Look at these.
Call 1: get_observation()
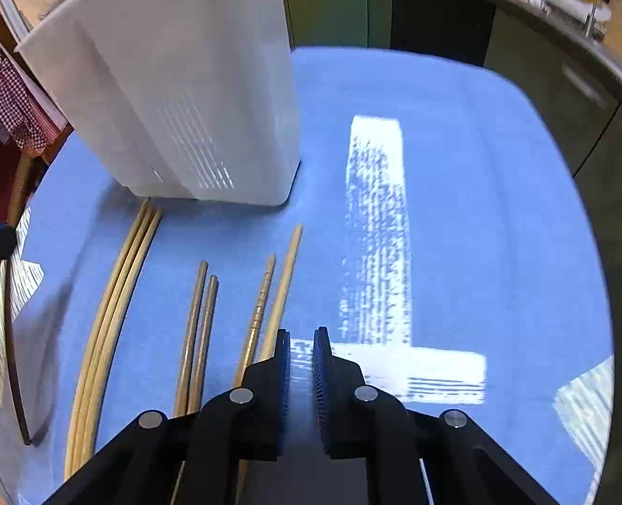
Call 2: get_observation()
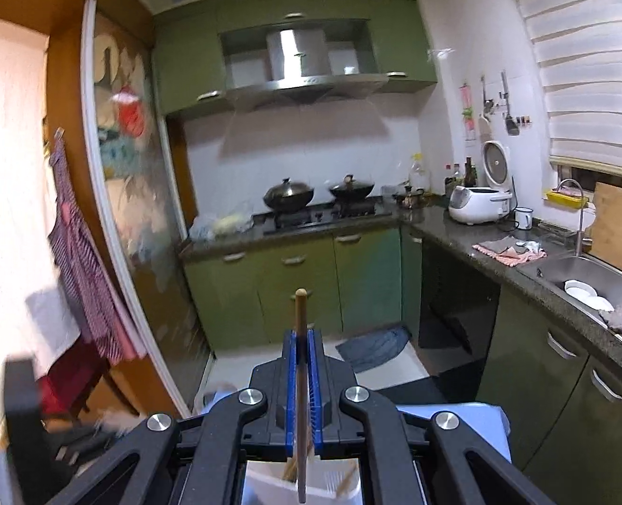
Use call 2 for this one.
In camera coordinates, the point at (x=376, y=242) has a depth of 1.643 metres.
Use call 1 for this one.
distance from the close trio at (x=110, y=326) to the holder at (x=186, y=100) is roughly 0.140 metres
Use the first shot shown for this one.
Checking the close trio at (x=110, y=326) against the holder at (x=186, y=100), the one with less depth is the holder.
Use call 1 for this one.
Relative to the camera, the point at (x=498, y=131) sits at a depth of 0.207 metres.
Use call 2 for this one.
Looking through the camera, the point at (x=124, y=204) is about 1.080 metres away.
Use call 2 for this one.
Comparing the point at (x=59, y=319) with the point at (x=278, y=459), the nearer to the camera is the point at (x=278, y=459).
